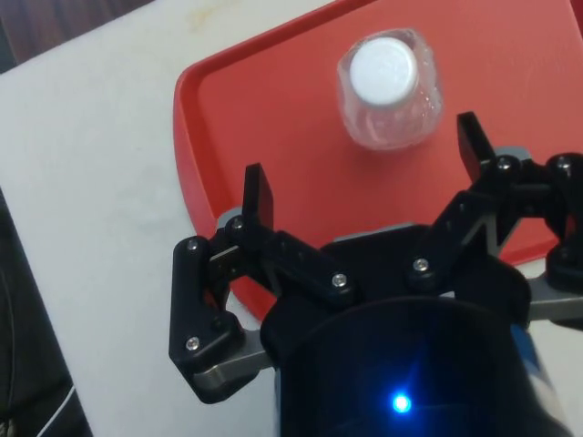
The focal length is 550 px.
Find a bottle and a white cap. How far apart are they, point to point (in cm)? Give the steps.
Bottle: at (389, 88), depth ≈ 26.1 cm
White cap: at (383, 66), depth ≈ 26.1 cm
Gap in the image plane ≈ 1.1 cm
Depth gap = 26.1 - 26.1 = 0.0 cm
Straight-line distance = √(gap in the image plane² + depth gap²) = √(1.1² + 0.0²) = 1.1 cm
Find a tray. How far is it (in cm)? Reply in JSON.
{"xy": [258, 102], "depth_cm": 51.0}
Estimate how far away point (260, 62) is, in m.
0.505
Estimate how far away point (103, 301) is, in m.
0.573
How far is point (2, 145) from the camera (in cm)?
57.7
